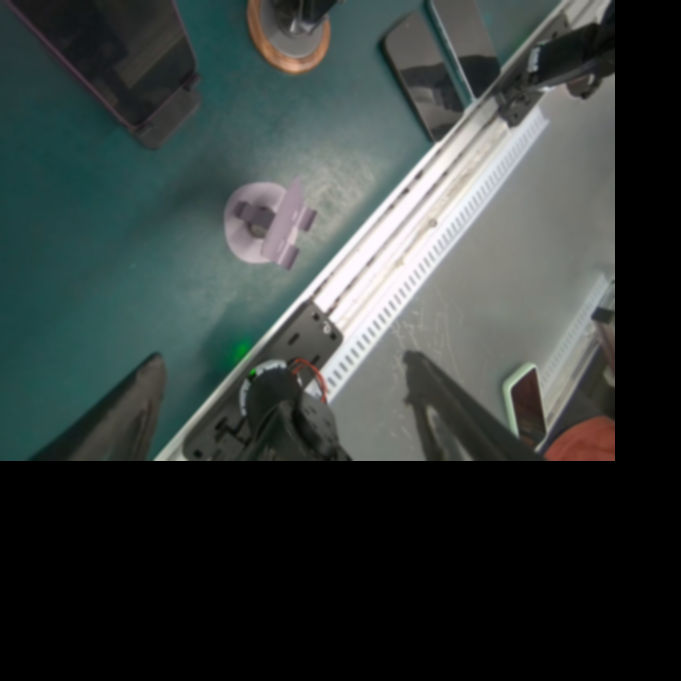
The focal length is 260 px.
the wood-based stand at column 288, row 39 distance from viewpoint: 26.6 centimeters
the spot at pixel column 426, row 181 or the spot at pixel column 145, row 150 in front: the spot at pixel column 145, row 150
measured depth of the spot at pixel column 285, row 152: 28.8 centimeters
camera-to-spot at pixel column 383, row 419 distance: 38.4 centimeters
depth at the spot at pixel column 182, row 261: 25.4 centimeters
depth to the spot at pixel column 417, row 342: 39.6 centimeters
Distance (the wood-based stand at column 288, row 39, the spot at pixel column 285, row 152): 10.8 centimeters
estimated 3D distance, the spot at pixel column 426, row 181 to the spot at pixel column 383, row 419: 31.8 centimeters
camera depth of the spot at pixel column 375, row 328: 36.2 centimeters
